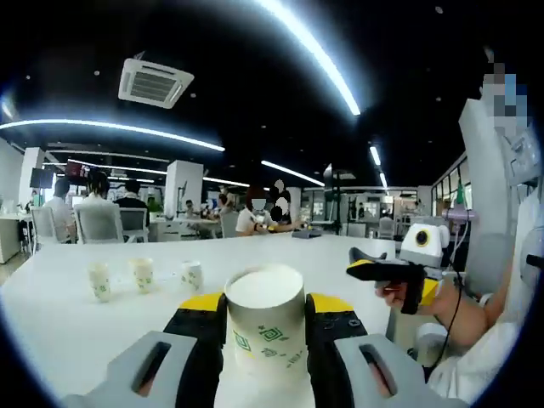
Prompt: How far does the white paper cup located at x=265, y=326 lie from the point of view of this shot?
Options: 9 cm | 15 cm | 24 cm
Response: 9 cm

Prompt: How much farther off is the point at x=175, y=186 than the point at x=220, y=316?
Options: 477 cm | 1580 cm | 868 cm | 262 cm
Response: 477 cm

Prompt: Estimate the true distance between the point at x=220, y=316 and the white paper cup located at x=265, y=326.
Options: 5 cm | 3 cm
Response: 3 cm

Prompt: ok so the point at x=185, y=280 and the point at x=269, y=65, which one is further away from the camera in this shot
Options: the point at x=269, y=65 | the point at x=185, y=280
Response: the point at x=269, y=65

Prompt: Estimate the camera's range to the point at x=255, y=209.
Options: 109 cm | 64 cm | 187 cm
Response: 187 cm

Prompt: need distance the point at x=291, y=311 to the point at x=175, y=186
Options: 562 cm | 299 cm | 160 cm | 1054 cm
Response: 562 cm

